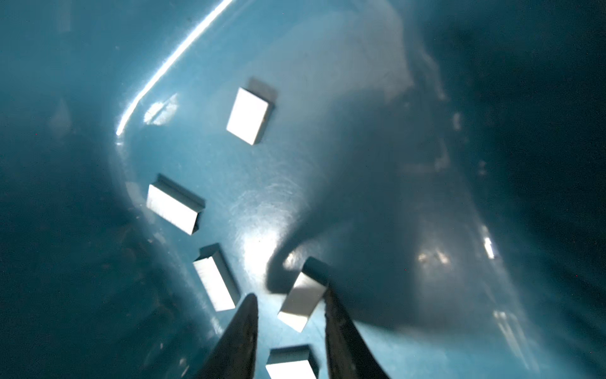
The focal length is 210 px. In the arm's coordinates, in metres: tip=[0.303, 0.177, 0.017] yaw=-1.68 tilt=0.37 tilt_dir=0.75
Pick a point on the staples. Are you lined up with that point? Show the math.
Staples: pixel (300, 302)
Going straight down, the gripper lands at: (289, 304)
Offset right in the image ≈ 0.005 m
Offset up in the image ≈ 0.003 m
Image right, in the arm's axes = (cos(yaw), sin(yaw)) = (cos(-1.68), sin(-1.68)) = (-0.109, -0.994)
Image up, in the arm's axes = (-sin(yaw), cos(yaw)) = (0.994, -0.109)
Move = offset right * image right + offset up * image up = 0.005 * (-0.109, -0.994) + 0.003 * (0.994, -0.109) = (0.002, -0.005) m
Goal = tip + move = (0.303, 0.177) + (0.002, -0.005) = (0.305, 0.172) m
Length of the move = sqrt(0.002^2 + (-0.005)^2) = 0.005 m
Lined up (within 0.02 m)? 0.005 < 0.02, so yes
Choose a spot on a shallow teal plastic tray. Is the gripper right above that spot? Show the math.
Shallow teal plastic tray: pixel (327, 183)
Going straight down, the gripper lands at: (289, 304)
Offset right in the image ≈ 0.014 m
Offset up in the image ≈ 0.053 m
Image right, in the arm's axes = (cos(yaw), sin(yaw)) = (cos(-1.68), sin(-1.68)) = (-0.109, -0.994)
Image up, in the arm's axes = (-sin(yaw), cos(yaw)) = (0.994, -0.109)
Move = offset right * image right + offset up * image up = 0.014 * (-0.109, -0.994) + 0.053 * (0.994, -0.109) = (0.051, -0.020) m
Goal = tip + move = (0.303, 0.177) + (0.051, -0.020) = (0.354, 0.157) m
Length of the move = sqrt(0.051^2 + (-0.020)^2) = 0.055 m
Lined up (within 0.02 m)? 0.055 >= 0.02, so no
